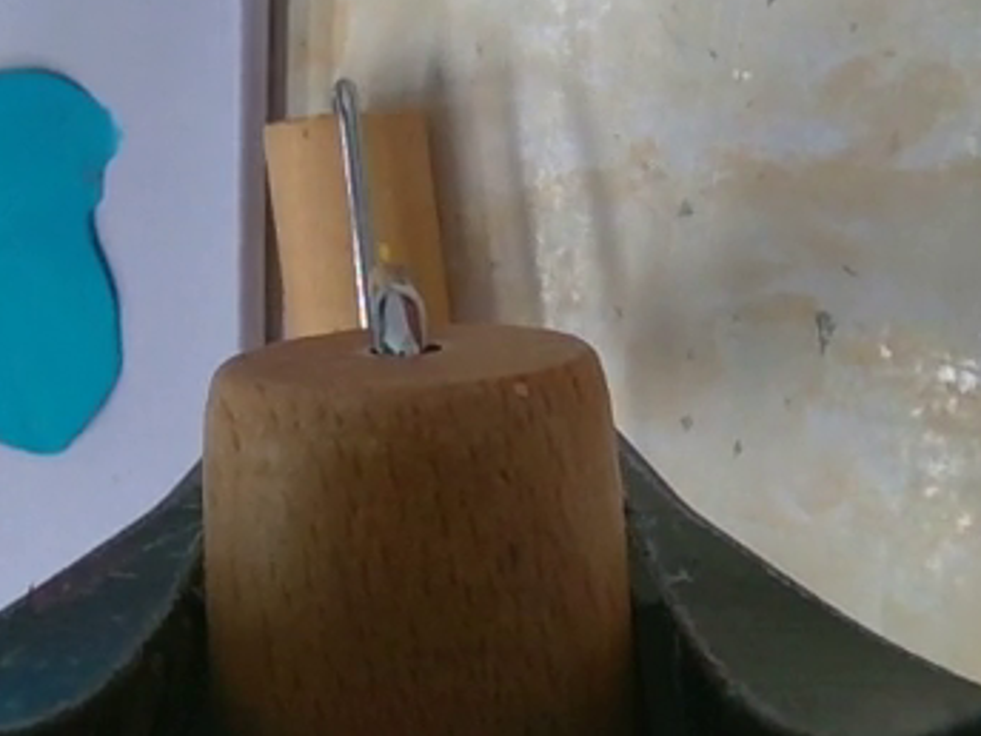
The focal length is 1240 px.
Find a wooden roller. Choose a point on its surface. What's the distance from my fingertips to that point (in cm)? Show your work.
Where the fingertips would meet: pixel (438, 430), depth ≈ 14.9 cm
Wooden roller: pixel (414, 557), depth ≈ 8.1 cm
Forward = object depth - fingertip depth = 8.1 - 14.9 = -6.8 cm
Right of the fingertips ≈ 0.0 cm
Down from the fingertips ≈ -0.1 cm
Total distance = √(forward² + right² + down²) = √((-6.8)² + 0.0² + (-0.1)²) = 6.8 cm
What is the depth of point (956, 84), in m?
0.18
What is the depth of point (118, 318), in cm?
31.0
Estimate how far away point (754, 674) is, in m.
0.07
